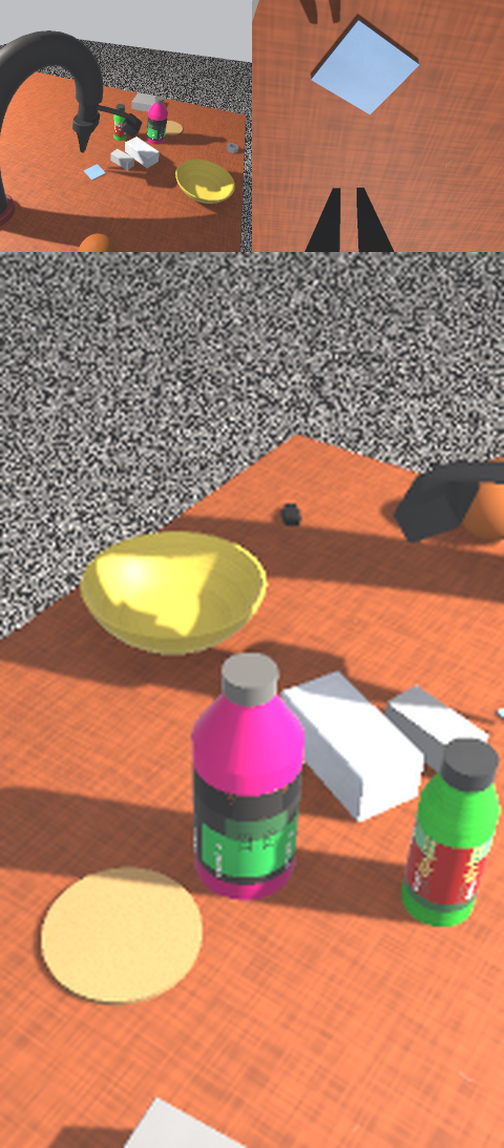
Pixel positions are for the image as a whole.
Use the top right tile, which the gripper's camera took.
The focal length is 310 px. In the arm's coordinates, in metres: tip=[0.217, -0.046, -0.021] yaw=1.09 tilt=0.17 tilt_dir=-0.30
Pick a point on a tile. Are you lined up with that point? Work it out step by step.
Tile: pixel (364, 68)
Where the gripper would land: (344, 118)
Error right in the picture: about 0.011 m
Error up in the picture: about 0.040 m
Picture right, in the arm's axes = (cos(yaw), sin(yaw)) = (cos(1.09), sin(1.09)) = (0.462, 0.887)
Picture up, in the arm's axes = (-sin(yaw), cos(yaw)) = (-0.887, 0.462)
Move = error right * picture right + error up * picture up = 0.011 * (0.462, 0.887) + 0.040 * (-0.887, 0.462) = (-0.030, 0.028) m
New position = tip + move = (0.217, -0.046) + (-0.030, 0.028) = (0.187, -0.018) m
Distance to move = sqrt((-0.030)^2 + 0.028^2) = 0.041 m
Lined up (within 0.02 m)? 0.041 >= 0.02, so no
